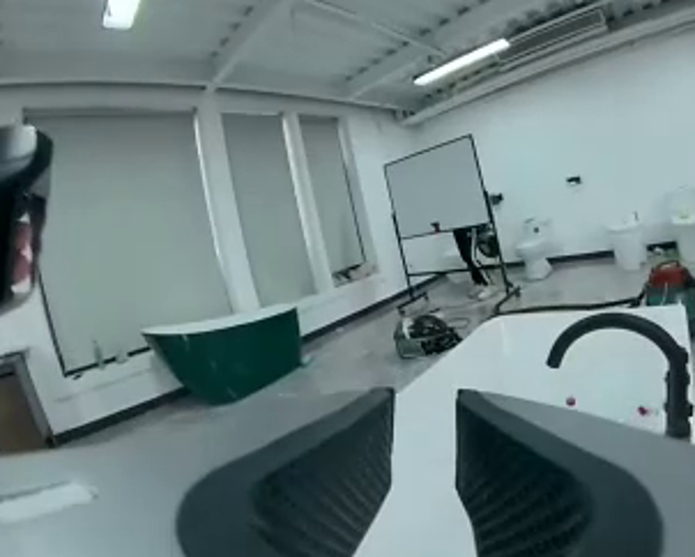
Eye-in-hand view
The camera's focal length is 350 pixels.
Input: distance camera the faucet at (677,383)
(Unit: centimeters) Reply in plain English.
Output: Measured from the camera, the faucet at (677,383) is 34.9 cm away.
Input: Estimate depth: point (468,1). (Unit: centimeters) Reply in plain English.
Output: Point (468,1) sits 251.3 cm from the camera.
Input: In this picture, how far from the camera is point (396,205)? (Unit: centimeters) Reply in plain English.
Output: Point (396,205) lies at roughly 408.5 cm from the camera.
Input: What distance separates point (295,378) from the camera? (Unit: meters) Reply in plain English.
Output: The range from the camera to point (295,378) is 3.069 m.
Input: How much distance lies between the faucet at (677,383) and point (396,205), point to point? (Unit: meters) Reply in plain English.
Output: The real-world distance between the faucet at (677,383) and point (396,205) is approximately 3.879 m.
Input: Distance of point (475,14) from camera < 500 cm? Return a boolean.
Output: True
